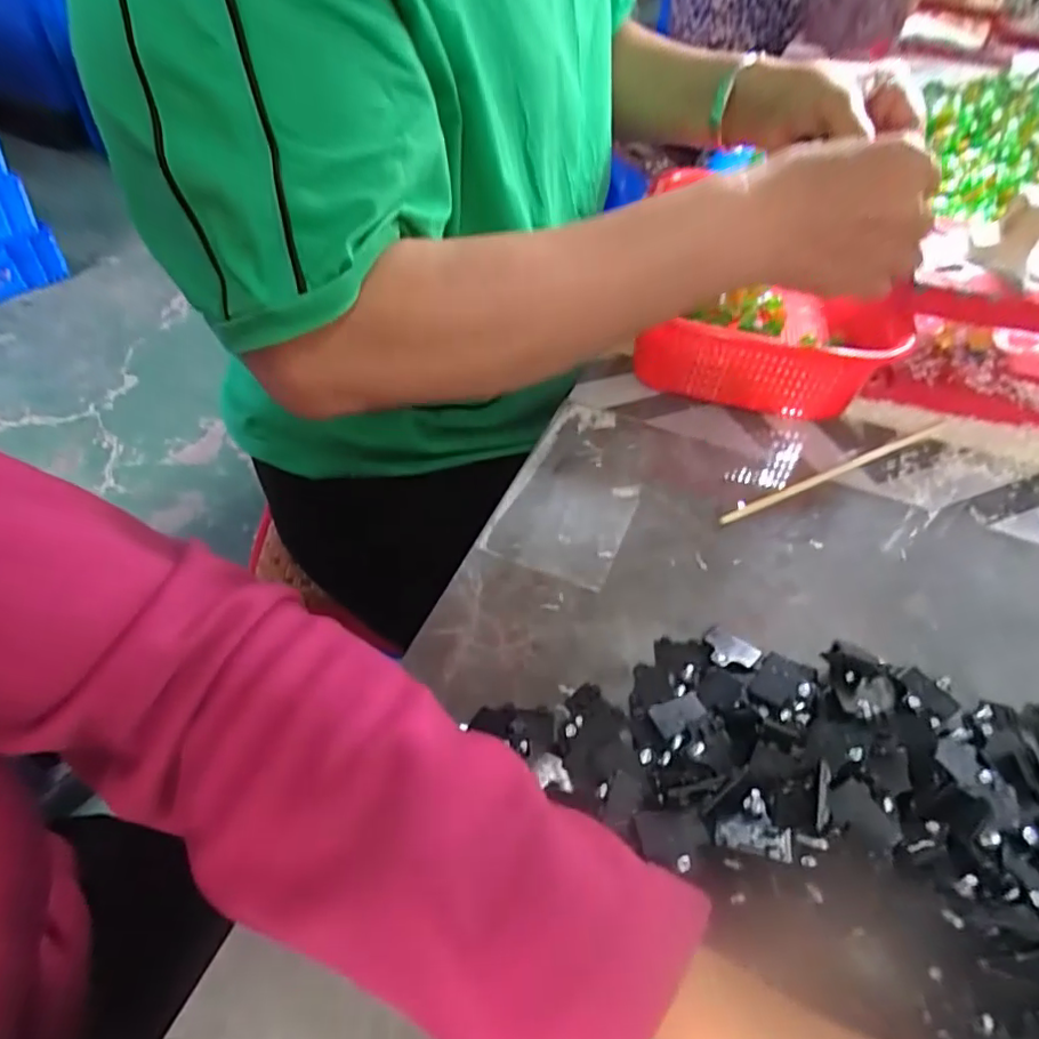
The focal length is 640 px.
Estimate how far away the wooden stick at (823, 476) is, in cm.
38.9
